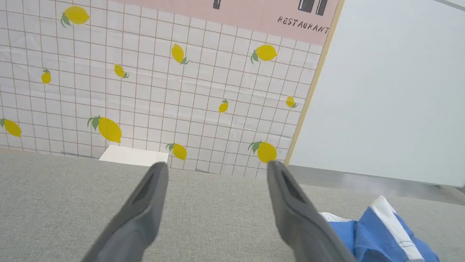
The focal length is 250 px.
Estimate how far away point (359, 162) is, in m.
1.206
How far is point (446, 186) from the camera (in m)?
1.402
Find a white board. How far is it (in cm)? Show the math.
Location: (429, 69)
Edges: (391, 177), (450, 7)
Size in pixels = sqrt((450 - 391)^2 + (177 - 7)^2) = 180 px
Physical size: about 76.7 cm
Distance = focal length * physical size / size in pixels = 250 * 76.7 / 180 = 106.5 cm
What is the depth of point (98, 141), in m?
0.915
